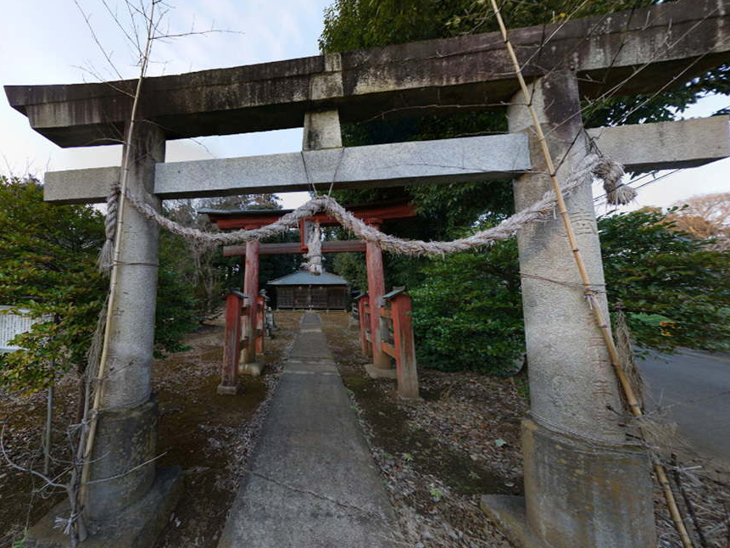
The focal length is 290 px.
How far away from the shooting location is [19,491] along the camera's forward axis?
6.70 ft

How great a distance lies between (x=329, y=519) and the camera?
235 centimetres

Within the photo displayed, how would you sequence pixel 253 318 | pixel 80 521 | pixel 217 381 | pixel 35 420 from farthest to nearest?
pixel 253 318 → pixel 217 381 → pixel 35 420 → pixel 80 521

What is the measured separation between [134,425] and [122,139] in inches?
92.7

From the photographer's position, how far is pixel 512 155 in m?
2.39

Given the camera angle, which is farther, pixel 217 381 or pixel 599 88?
pixel 217 381

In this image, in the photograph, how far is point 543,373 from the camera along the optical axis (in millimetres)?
2320

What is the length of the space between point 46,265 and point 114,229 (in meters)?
1.34

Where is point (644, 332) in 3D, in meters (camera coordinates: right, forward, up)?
(2.64, 3.48, -0.56)

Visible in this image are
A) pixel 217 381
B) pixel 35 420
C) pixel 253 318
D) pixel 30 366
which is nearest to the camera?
pixel 30 366

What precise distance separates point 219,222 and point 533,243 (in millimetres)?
6373

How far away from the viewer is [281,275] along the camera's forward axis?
21562 mm

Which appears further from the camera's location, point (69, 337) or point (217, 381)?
point (217, 381)

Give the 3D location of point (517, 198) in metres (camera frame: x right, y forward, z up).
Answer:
(1.11, 2.52, 0.61)

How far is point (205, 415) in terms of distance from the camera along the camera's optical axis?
369cm

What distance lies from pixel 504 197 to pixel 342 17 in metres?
5.53

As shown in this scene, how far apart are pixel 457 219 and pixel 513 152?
4.92 metres

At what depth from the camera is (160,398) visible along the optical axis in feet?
13.2

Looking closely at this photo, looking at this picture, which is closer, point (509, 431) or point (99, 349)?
point (99, 349)

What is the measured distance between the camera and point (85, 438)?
171 cm

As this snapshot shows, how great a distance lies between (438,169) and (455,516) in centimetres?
282

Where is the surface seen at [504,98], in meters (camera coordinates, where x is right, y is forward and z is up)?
(1.09, 2.67, 1.50)

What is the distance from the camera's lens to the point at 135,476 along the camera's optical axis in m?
1.91
